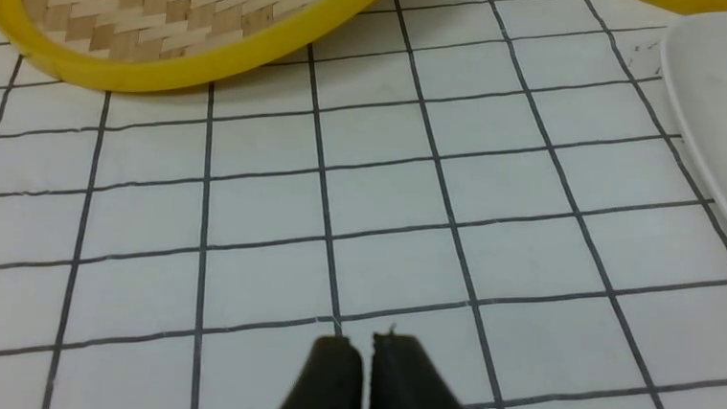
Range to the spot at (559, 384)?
about 27 centimetres
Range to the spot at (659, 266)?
about 31 centimetres
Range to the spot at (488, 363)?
about 28 centimetres
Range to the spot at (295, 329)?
about 29 centimetres
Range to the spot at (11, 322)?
about 30 centimetres
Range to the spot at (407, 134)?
about 36 centimetres
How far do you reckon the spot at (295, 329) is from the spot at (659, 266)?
about 13 centimetres
